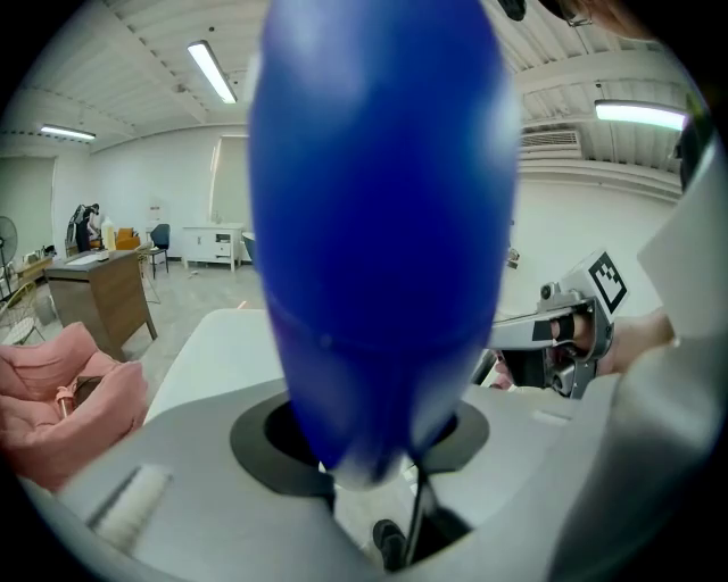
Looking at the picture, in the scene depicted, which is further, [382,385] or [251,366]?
[251,366]

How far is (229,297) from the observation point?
1.872 metres

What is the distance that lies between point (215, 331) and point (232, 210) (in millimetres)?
3311

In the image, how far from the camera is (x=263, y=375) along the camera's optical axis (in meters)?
0.767

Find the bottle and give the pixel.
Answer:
(380, 227)

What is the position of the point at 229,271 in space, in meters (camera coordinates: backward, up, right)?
(-2.642, 0.306, -2.356)

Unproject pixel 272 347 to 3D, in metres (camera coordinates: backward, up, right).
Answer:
(-0.793, -0.302, -0.447)

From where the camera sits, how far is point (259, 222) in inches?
2.48

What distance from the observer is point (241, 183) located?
2612 millimetres

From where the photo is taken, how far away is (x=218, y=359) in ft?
1.829

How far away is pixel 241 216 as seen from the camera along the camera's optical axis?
2852 millimetres

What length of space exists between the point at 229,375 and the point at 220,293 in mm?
1841

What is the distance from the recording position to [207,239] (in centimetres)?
228.6

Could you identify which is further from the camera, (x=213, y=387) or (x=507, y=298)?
(x=507, y=298)

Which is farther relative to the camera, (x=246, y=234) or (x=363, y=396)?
(x=246, y=234)

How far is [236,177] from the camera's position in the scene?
99.40 inches

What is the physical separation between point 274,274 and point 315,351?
0.033 metres

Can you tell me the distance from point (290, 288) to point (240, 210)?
3899 millimetres
